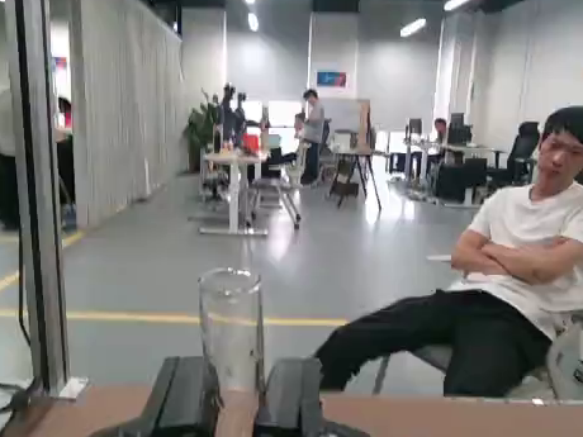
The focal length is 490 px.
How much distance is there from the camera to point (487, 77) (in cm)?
728.1

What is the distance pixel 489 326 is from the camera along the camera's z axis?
1479mm

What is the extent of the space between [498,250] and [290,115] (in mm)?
6021

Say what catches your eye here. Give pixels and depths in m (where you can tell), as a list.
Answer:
- person (502, 264): 1.610 m
- test tube (232, 328)

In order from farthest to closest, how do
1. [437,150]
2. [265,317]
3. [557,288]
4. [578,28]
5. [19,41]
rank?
[437,150] > [578,28] > [265,317] > [557,288] > [19,41]

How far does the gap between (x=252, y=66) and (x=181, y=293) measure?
4933mm

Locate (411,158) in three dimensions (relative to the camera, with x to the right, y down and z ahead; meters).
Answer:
(1.743, -0.868, 7.255)

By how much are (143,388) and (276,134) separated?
666.2 cm

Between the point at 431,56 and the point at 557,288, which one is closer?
the point at 557,288

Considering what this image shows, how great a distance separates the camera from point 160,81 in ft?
22.84

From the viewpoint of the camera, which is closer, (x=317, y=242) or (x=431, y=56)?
(x=317, y=242)

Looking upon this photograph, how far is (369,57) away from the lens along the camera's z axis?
7241mm

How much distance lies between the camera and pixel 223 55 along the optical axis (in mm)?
7333

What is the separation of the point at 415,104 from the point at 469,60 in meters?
0.95

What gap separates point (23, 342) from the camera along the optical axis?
240.0cm

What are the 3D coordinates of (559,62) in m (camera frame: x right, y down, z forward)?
(3.366, -1.960, 6.296)

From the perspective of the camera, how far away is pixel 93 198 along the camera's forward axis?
4.91 meters

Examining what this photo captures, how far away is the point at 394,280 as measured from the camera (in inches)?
145.98
